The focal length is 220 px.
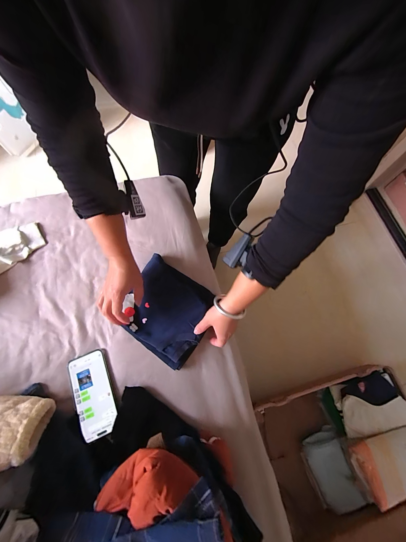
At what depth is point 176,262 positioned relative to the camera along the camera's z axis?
0.558m

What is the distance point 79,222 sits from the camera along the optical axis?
575 millimetres

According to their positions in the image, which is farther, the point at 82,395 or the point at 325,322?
the point at 325,322

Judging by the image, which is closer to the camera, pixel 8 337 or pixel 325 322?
pixel 8 337

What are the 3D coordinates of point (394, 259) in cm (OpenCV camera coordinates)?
(101.0, -6.0, 113.9)

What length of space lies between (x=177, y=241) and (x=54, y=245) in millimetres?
316

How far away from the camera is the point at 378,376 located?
87.0cm

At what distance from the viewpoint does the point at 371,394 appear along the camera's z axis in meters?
0.839

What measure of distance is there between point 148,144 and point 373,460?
4.391 ft

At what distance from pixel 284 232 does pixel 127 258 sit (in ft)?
0.933

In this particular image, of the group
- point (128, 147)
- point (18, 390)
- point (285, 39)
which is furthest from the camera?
point (128, 147)

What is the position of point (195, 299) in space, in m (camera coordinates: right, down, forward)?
(-0.017, 0.066, 0.505)

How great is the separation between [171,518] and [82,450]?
0.232 meters

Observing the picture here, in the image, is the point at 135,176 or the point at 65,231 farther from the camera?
the point at 135,176

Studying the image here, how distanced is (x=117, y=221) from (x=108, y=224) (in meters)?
0.022

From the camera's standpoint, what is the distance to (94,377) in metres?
0.459

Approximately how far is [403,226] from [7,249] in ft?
5.404

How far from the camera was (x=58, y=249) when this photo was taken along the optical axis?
554 millimetres

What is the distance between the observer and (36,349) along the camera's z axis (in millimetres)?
475

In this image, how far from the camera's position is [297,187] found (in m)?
0.303

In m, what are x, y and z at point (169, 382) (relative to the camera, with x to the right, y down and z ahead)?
(-0.073, 0.240, 0.467)

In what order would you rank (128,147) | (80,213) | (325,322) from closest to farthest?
(80,213)
(128,147)
(325,322)

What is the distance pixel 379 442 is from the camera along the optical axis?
2.628 feet
